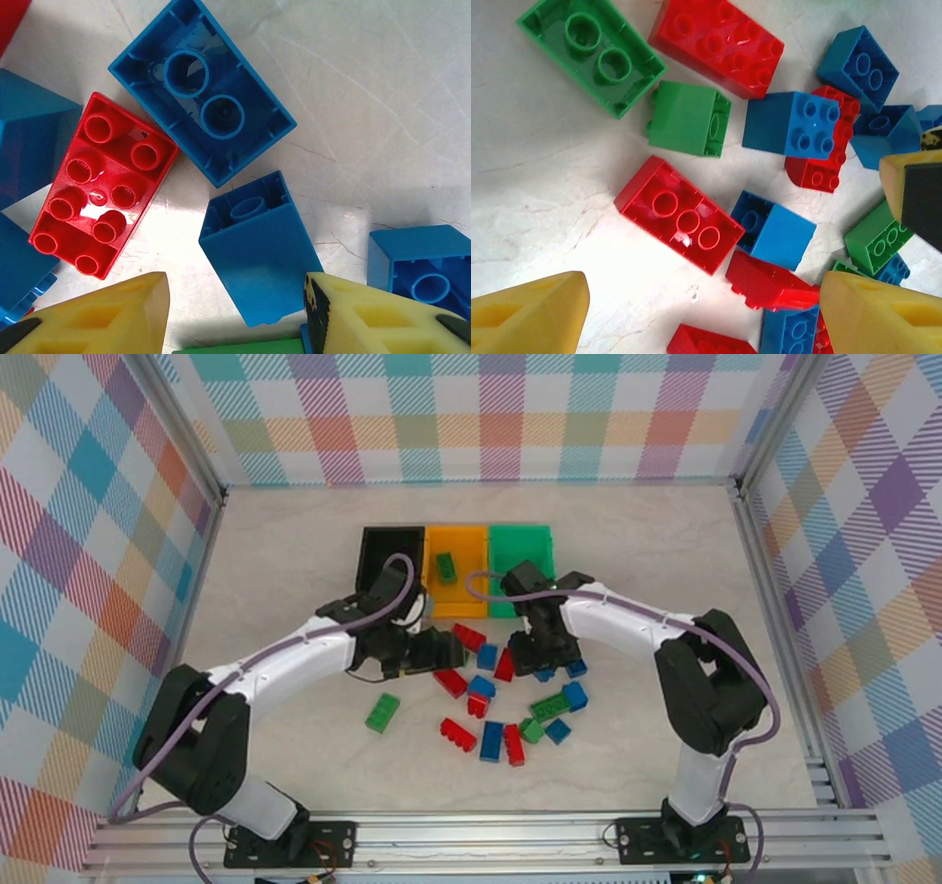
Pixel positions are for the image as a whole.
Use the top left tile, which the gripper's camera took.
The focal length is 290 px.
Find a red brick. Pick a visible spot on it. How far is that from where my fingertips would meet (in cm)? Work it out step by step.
Where the fingertips would meet: pixel (236, 287), depth ≈ 9.3 cm
Red brick: pixel (103, 192), depth ≈ 9.8 cm
Forward = object depth - fingertip depth = 9.8 - 9.3 = 0.5 cm
Right of the fingertips ≈ -4.5 cm
Down from the fingertips ≈ -3.0 cm
Distance = sqrt(forward^2 + right^2 + down^2) = sqrt(0.5^2 + (-4.5)^2 + (-3.0)^2) = 5.4 cm
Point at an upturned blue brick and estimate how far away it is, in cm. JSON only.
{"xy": [203, 88], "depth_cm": 8.2}
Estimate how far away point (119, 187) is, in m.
0.097
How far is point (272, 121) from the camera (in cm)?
8.7
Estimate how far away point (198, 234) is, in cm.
12.4
